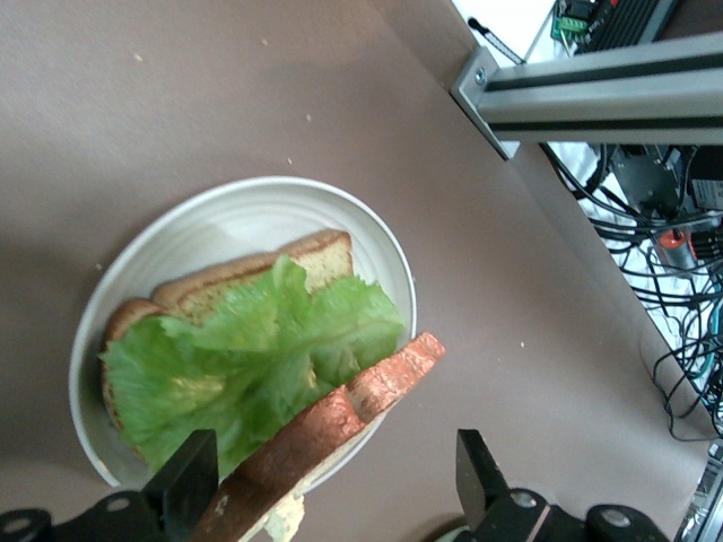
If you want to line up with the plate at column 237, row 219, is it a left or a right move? Left
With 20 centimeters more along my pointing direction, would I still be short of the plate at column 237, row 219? No
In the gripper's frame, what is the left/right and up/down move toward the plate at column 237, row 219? Left: 5.7 centimeters, up: 8.6 centimeters
